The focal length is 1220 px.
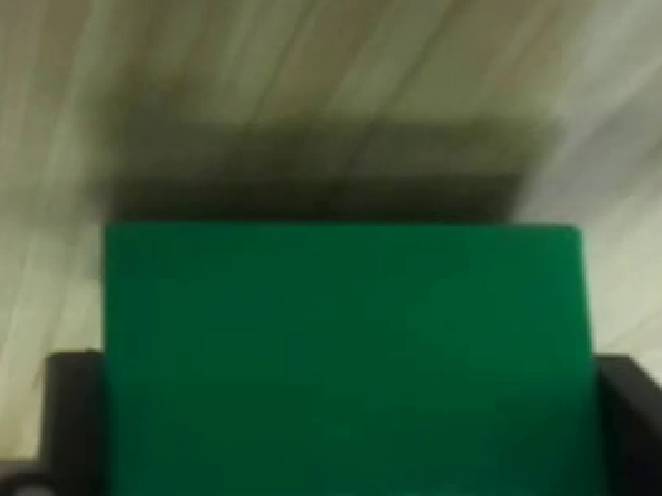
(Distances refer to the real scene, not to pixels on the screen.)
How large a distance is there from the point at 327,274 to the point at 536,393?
0.097ft

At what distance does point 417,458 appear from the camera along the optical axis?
151mm

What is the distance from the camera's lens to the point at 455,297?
159mm

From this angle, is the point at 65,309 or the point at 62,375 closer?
the point at 62,375

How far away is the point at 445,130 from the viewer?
156 mm

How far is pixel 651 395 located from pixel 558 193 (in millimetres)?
32

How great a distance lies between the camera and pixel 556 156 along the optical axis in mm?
165

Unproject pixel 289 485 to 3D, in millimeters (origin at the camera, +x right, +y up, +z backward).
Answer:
(-5, -29, -147)

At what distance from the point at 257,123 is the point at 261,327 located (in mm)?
26

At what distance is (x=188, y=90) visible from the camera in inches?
5.59

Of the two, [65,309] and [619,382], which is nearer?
[619,382]

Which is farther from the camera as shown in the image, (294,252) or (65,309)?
(65,309)

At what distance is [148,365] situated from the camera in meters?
0.149

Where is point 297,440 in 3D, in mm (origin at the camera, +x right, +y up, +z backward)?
(-4, -23, -149)

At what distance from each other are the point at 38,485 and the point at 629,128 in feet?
0.285

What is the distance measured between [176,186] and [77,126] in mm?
20

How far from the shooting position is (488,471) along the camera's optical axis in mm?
152

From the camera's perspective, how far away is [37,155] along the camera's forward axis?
0.493 feet

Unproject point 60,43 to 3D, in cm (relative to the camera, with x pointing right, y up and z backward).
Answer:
(-3.0, 2.2, -13.1)

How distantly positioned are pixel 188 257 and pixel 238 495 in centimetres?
3.1

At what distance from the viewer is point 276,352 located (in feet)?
0.500
